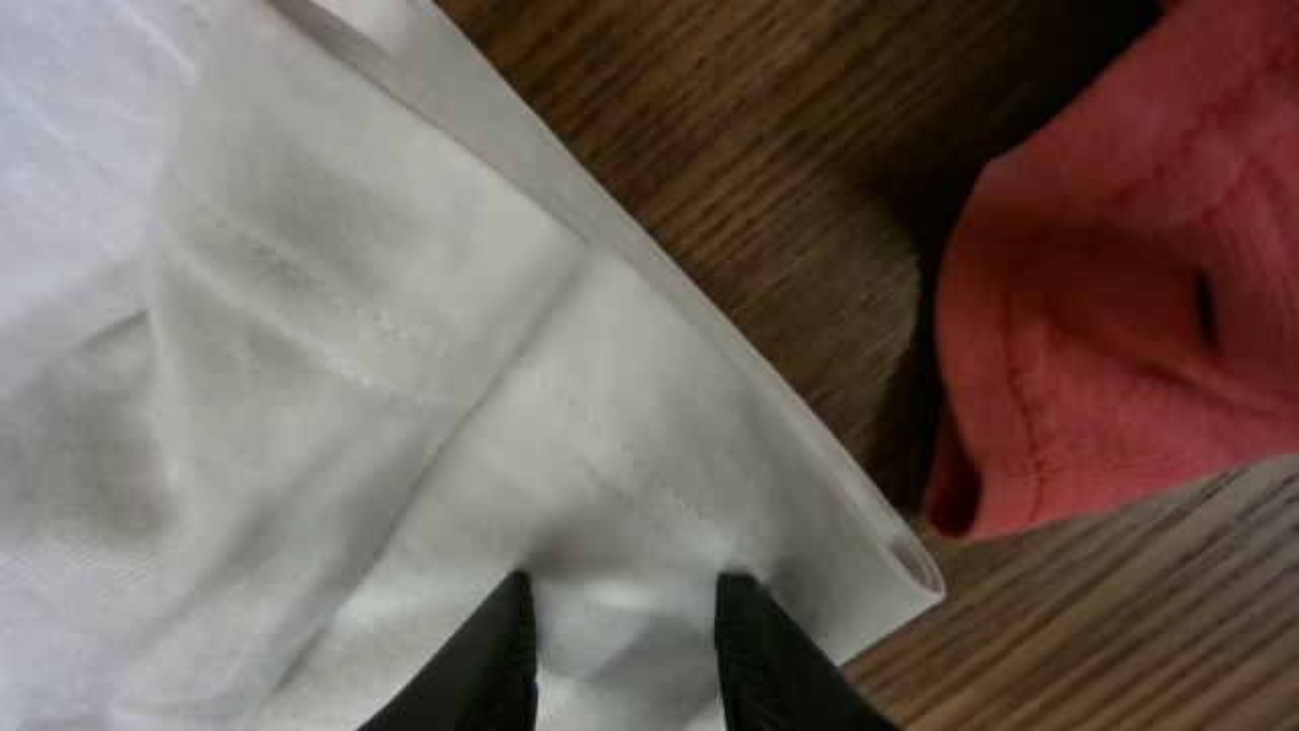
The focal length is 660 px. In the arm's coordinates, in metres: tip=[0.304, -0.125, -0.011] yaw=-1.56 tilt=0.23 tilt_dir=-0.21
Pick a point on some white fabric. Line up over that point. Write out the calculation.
White fabric: at (380, 386)
Going straight down, the gripper lands at: (641, 597)
Error right in the image ≈ -0.036 m
Error up in the image ≈ 0.032 m
Image right, in the arm's axes = (cos(yaw), sin(yaw)) = (cos(-1.56), sin(-1.56)) = (0.011, -1.000)
Image up, in the arm's axes = (-sin(yaw), cos(yaw)) = (1.000, 0.011)
Move = error right * image right + error up * image up = -0.036 * (0.011, -1.000) + 0.032 * (1.000, 0.011) = (0.032, 0.036) m
Target = tip + move = (0.304, -0.125) + (0.032, 0.036) = (0.336, -0.089) m
Distance to move = sqrt(0.032^2 + 0.036^2) = 0.048 m
Lined up before moving (within 0.02 m)? 0.048 >= 0.02, so no
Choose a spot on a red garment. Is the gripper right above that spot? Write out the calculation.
Red garment: at (1121, 281)
Going straight down, the gripper lands at: (641, 597)
Error right in the image ≈ 0.056 m
Error up in the image ≈ 0.048 m
Image right, in the arm's axes = (cos(yaw), sin(yaw)) = (cos(-1.56), sin(-1.56)) = (0.011, -1.000)
Image up, in the arm's axes = (-sin(yaw), cos(yaw)) = (1.000, 0.011)
Move = error right * image right + error up * image up = 0.056 * (0.011, -1.000) + 0.048 * (1.000, 0.011) = (0.049, -0.055) m
Target = tip + move = (0.304, -0.125) + (0.049, -0.055) = (0.353, -0.180) m
Distance to move = sqrt(0.049^2 + (-0.055)^2) = 0.074 m
Lined up (within 0.02 m)? 0.074 >= 0.02, so no
